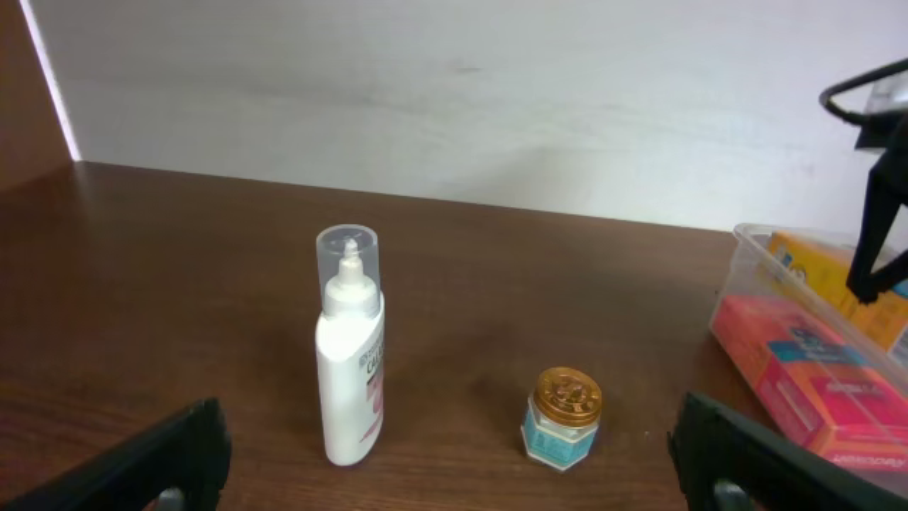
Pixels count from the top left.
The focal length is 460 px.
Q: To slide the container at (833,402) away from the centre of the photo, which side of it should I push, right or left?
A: left
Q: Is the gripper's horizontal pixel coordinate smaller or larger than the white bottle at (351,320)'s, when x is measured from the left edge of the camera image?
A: larger
